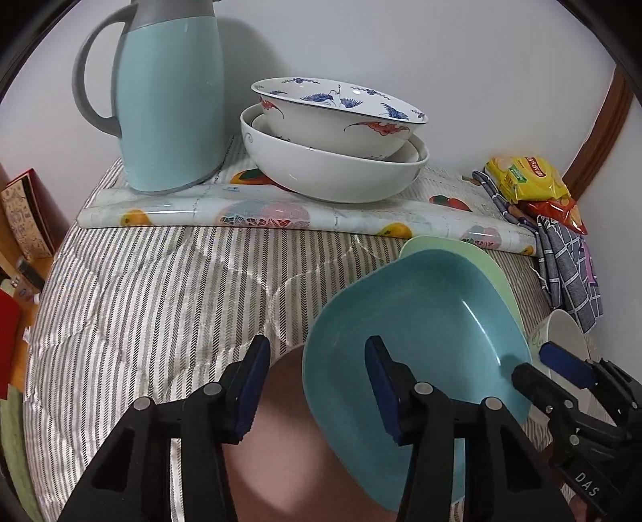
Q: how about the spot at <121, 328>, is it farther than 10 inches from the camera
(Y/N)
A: N
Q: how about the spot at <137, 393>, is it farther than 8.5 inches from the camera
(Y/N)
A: N
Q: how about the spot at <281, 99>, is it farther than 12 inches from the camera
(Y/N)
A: N
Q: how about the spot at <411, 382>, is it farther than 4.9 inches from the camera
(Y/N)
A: N
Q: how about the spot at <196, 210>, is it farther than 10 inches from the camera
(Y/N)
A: N
